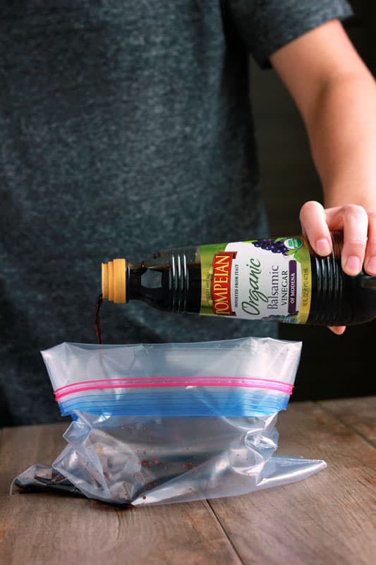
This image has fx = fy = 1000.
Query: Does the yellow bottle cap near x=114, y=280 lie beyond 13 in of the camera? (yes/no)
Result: yes
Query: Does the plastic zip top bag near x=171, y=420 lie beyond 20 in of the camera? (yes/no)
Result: yes
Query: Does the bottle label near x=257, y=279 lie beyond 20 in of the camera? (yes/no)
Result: yes
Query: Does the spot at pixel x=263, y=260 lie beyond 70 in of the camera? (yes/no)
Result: no
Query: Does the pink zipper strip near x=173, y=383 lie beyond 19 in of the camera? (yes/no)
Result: yes
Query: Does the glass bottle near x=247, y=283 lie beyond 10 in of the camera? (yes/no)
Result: yes
